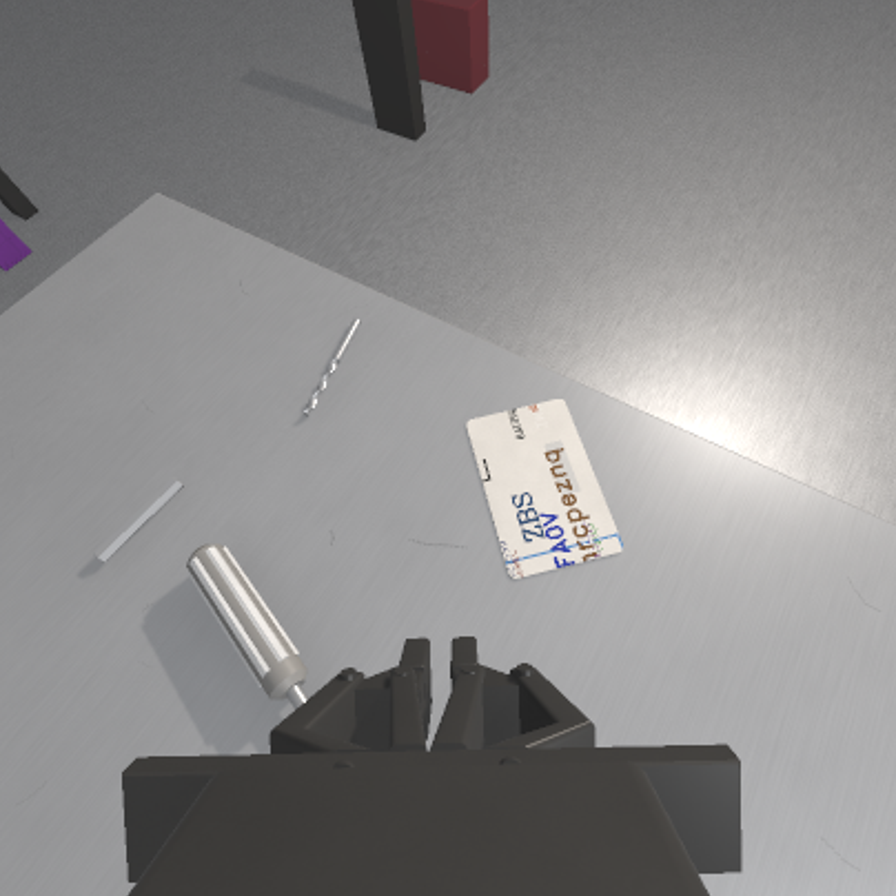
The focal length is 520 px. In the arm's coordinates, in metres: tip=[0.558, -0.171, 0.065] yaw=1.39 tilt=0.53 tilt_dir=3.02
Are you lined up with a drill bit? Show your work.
Drill bit: pixel (333, 364)
Spot straight below the gripper: (453, 681)
Gap right in the image ~ -0.066 m
Gap up in the image ~ 0.165 m
Image right, in the arm's axes = (cos(yaw), sin(yaw)) = (cos(1.39), sin(1.39)) = (0.180, 0.984)
Image up, in the arm's axes = (-sin(yaw), cos(yaw)) = (-0.984, 0.180)
Move = gap right * image right + gap up * image up = -0.066 * (0.180, 0.984) + 0.165 * (-0.984, 0.180) = (-0.174, -0.035) m
New position = tip + move = (0.558, -0.171) + (-0.174, -0.035) = (0.384, -0.206) m
Distance to move = sqrt((-0.174)**2 + (-0.035)**2) = 0.177 m
Lined up (within 0.02 m)? 0.177 >= 0.02, so no
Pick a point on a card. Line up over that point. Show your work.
Card: pixel (542, 489)
Spot straight below the gripper: (453, 681)
Gap right in the image ~ 0.045 m
Gap up in the image ~ 0.084 m
Image right, in the arm's axes = (cos(yaw), sin(yaw)) = (cos(1.39), sin(1.39)) = (0.180, 0.984)
Image up, in the arm's axes = (-sin(yaw), cos(yaw)) = (-0.984, 0.180)
Move = gap right * image right + gap up * image up = 0.045 * (0.180, 0.984) + 0.084 * (-0.984, 0.180) = (-0.075, 0.059) m
New position = tip + move = (0.558, -0.171) + (-0.075, 0.059) = (0.483, -0.112) m
Distance to move = sqrt((-0.075)**2 + 0.059**2) = 0.095 m
Already lined up (within 0.02 m)? 0.095 >= 0.02, so no
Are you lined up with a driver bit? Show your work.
Driver bit: pixel (138, 520)
Spot straight below the gripper: (453, 681)
Gap right in the image ~ -0.154 m
Gap up in the image ~ 0.076 m
Image right, in the arm's axes = (cos(yaw), sin(yaw)) = (cos(1.39), sin(1.39)) = (0.180, 0.984)
Image up, in the arm's axes = (-sin(yaw), cos(yaw)) = (-0.984, 0.180)
Move = gap right * image right + gap up * image up = -0.154 * (0.180, 0.984) + 0.076 * (-0.984, 0.180) = (-0.103, -0.138) m
New position = tip + move = (0.558, -0.171) + (-0.103, -0.138) = (0.455, -0.309) m
Distance to move = sqrt((-0.103)**2 + (-0.138)**2) = 0.172 m
Lined up (within 0.02 m)? 0.172 >= 0.02, so no
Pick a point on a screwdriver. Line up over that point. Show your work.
Screwdriver: pixel (249, 624)
Spot straight below the gripper: (453, 681)
Gap right in the image ~ -0.083 m
Gap up in the image ~ 0.022 m
Image right, in the arm's axes = (cos(yaw), sin(yaw)) = (cos(1.39), sin(1.39)) = (0.180, 0.984)
Image up, in the arm's axes = (-sin(yaw), cos(yaw)) = (-0.984, 0.180)
Move = gap right * image right + gap up * image up = -0.083 * (0.180, 0.984) + 0.022 * (-0.984, 0.180) = (-0.037, -0.078) m
New position = tip + move = (0.558, -0.171) + (-0.037, -0.078) = (0.521, -0.249) m
Distance to move = sqrt((-0.037)**2 + (-0.078)**2) = 0.086 m
Already lined up (within 0.02 m)? 0.086 >= 0.02, so no
